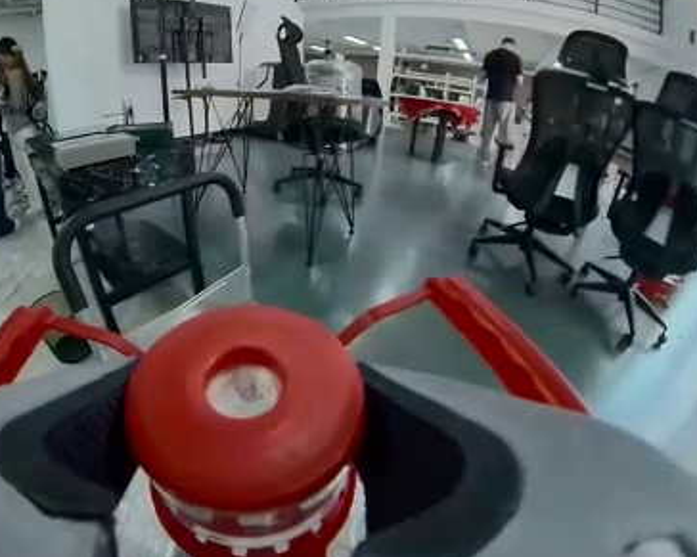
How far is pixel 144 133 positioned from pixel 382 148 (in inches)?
133.02

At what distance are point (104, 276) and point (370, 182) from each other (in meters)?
2.113

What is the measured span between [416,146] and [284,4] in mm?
2931

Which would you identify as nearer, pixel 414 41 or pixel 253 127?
pixel 253 127

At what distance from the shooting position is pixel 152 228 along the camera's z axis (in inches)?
47.19

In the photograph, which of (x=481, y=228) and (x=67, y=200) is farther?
(x=481, y=228)

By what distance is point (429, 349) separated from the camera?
1.073 m

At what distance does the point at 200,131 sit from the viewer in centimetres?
265.3

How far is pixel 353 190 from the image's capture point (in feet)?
6.977

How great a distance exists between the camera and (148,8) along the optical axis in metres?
1.500

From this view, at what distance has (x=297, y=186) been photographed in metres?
2.110

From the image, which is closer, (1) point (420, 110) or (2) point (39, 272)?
(2) point (39, 272)

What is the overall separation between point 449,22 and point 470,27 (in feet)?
1.390

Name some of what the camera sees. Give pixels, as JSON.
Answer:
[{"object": "red cap", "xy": [242, 401]}]

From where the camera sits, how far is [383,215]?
1918 millimetres

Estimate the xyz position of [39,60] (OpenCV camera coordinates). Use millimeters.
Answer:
(-4389, -3217, 1827)

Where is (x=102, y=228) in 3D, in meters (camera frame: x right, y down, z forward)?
(-1.243, -0.218, 1.101)

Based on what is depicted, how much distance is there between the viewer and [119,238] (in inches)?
42.42
